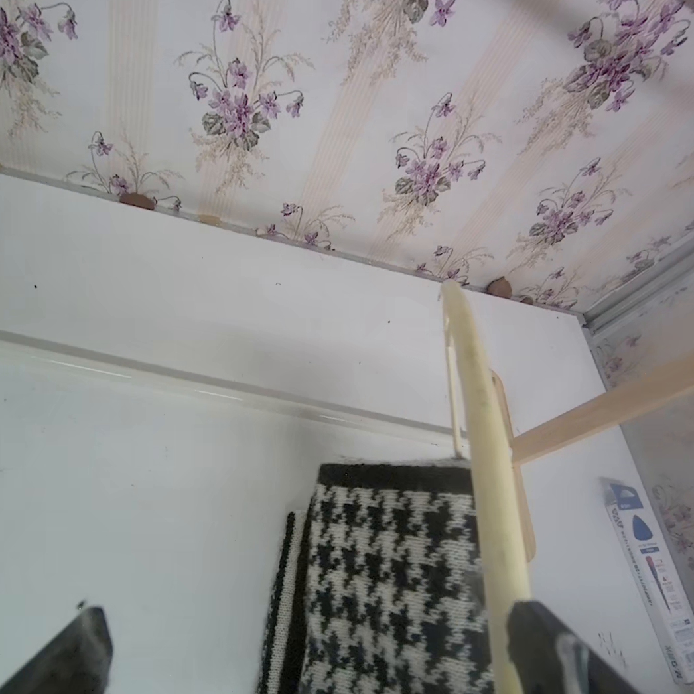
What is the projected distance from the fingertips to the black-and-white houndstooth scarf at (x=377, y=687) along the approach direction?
8.4 cm

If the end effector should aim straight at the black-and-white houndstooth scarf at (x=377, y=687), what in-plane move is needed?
right: 3.5 cm, down: 16.9 cm

